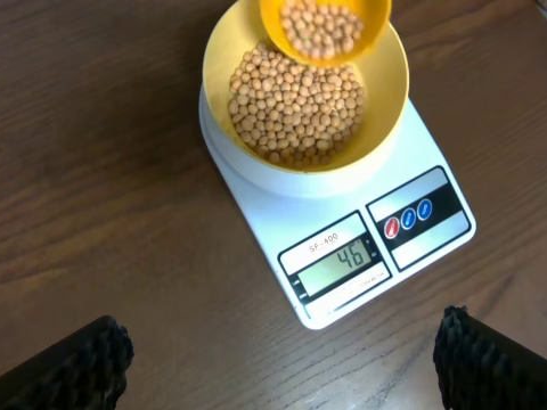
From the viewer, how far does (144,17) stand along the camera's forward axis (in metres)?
0.30

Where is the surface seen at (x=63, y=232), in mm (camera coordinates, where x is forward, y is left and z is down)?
(271, 152, 20)

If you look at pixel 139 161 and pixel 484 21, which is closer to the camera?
pixel 139 161

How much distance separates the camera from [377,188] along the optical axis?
266mm

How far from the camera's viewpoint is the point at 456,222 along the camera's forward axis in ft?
0.89

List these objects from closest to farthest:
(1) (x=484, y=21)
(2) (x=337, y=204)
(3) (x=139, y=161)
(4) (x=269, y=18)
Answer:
(4) (x=269, y=18) → (2) (x=337, y=204) → (3) (x=139, y=161) → (1) (x=484, y=21)

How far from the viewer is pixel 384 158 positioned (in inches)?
10.20

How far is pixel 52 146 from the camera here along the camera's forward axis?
281 mm

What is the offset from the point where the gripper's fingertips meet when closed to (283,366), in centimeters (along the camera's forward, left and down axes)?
(17.0, -0.5, 8.2)

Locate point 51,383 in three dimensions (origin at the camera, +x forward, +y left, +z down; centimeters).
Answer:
(6.7, 4.0, 3.2)

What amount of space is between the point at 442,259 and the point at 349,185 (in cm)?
10.3

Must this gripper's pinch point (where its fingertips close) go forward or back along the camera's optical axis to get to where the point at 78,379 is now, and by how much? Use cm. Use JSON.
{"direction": "back", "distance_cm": 2.0}

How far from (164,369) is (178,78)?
21.9 centimetres

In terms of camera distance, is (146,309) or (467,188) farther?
(467,188)

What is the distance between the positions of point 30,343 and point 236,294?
0.478 feet

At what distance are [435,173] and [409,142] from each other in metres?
0.03

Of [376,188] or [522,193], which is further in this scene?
[522,193]

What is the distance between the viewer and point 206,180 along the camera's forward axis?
283mm

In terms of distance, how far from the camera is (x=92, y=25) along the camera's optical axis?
297 mm

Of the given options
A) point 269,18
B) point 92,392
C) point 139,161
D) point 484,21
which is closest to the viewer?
point 92,392

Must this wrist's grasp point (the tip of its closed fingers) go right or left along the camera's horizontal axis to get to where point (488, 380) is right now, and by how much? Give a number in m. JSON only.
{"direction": "right", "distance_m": 0.042}

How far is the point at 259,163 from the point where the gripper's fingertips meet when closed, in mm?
126

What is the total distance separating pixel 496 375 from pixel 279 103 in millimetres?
203

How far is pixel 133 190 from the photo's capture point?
0.28 metres

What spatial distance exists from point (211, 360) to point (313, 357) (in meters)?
0.07

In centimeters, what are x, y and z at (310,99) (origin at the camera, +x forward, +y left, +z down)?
(24.4, -2.5, -6.9)

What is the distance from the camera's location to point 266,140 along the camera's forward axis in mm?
240
